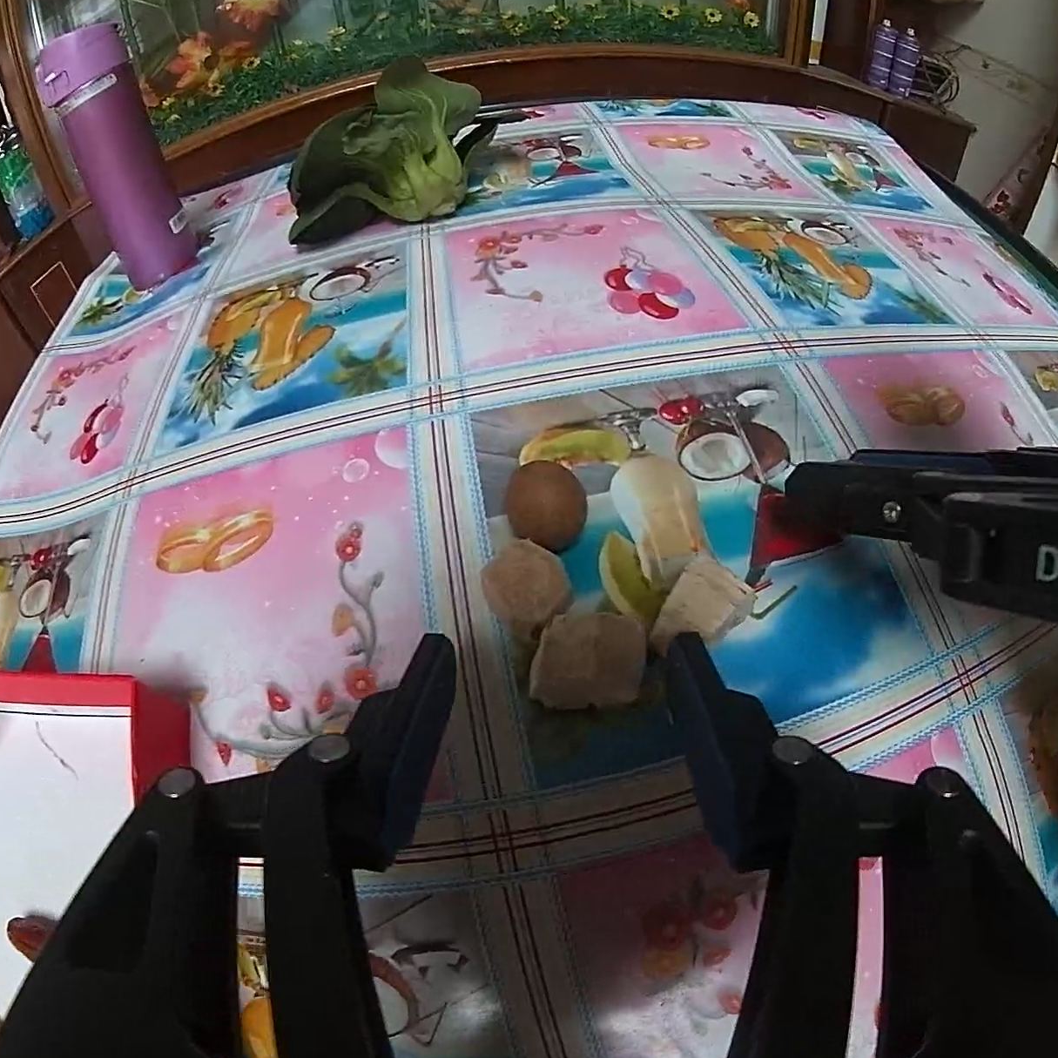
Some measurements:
the small round brown fruit at [546, 500] width estimate (inches) = 1
the small round brown fruit at [546, 500] depth estimate (inches) = 6
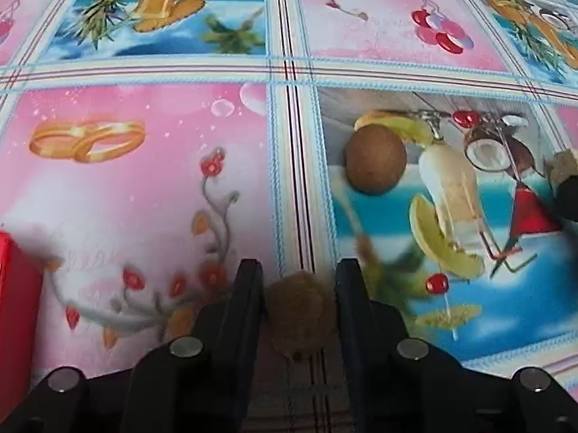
the fuzzy brown fruit at [374, 154] width estimate (inches) = 1
the fuzzy brown fruit at [374, 154] depth estimate (inches) = 6
